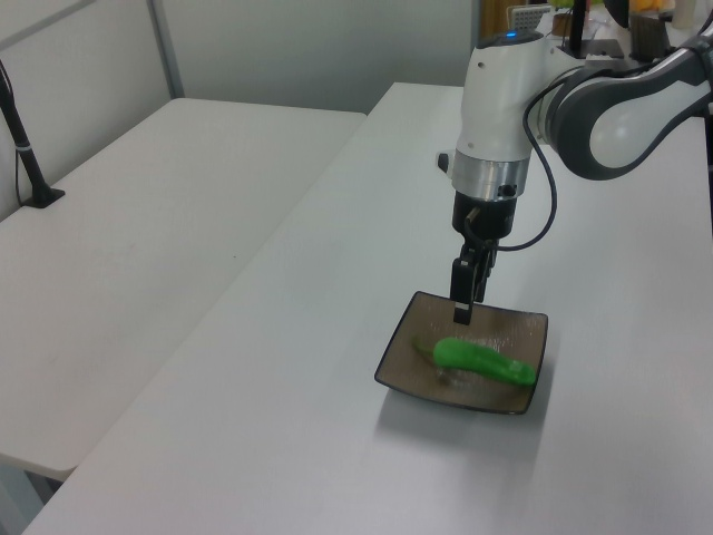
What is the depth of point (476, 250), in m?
0.824
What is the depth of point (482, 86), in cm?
73.7
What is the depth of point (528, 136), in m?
0.775
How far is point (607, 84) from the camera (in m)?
0.687
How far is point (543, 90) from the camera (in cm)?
75.5
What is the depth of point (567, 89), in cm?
72.0
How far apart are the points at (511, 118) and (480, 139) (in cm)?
4.2
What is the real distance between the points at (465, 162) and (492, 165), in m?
0.034
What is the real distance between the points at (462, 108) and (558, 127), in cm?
11.9
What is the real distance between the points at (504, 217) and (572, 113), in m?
0.163
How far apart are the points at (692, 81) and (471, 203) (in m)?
0.260
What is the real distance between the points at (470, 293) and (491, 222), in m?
0.091
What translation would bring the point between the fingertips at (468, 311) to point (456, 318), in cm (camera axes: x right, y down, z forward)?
-2.2, 0.6, -3.8
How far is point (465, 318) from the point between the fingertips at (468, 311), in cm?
4.6
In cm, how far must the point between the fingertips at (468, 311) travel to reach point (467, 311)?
4.6
